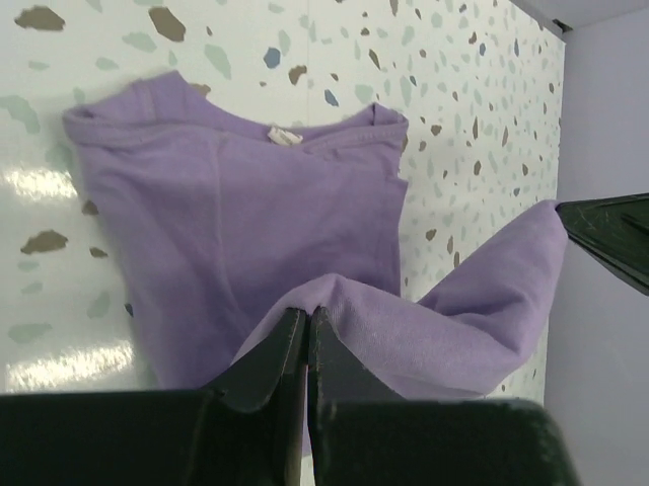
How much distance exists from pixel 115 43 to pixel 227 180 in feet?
0.303

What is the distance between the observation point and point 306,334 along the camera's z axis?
114 mm

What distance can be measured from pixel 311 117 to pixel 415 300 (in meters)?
0.210

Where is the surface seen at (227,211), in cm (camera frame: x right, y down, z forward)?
(-6.5, -2.2, 24.8)

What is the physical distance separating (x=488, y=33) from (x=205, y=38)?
358 mm

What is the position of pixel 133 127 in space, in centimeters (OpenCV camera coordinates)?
(-10.4, -6.3, 20.6)

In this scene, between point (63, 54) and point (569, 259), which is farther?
point (569, 259)

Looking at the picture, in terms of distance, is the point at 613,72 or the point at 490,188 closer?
the point at 490,188

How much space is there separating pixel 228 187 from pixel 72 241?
89mm

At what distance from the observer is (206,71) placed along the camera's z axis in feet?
0.793

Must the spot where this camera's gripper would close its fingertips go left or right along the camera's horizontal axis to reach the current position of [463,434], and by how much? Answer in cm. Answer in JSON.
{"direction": "right", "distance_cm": 1.9}

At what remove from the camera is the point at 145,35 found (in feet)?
0.715

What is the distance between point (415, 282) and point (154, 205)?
26.5cm

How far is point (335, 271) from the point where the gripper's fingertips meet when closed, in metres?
0.166

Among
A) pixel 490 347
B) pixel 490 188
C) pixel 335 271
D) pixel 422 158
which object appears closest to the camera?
pixel 490 347

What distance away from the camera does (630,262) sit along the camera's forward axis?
0.723ft

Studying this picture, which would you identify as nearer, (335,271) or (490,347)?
(490,347)

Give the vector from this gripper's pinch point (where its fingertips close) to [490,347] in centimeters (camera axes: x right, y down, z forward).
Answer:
(8.2, 2.2, 3.3)

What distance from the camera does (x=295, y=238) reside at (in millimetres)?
285

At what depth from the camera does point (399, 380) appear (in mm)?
169

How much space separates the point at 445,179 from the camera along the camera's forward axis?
16.59 inches

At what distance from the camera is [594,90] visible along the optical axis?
62.4 cm

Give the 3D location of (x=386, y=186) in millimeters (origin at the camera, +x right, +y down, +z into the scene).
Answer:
(49, -52, 344)

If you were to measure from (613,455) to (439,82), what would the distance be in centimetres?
66.3

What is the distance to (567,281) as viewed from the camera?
662 mm

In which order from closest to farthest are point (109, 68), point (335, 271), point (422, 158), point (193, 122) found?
point (109, 68)
point (193, 122)
point (335, 271)
point (422, 158)

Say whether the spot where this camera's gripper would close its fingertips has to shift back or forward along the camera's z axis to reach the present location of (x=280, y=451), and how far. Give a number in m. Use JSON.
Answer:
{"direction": "back", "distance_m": 0.087}
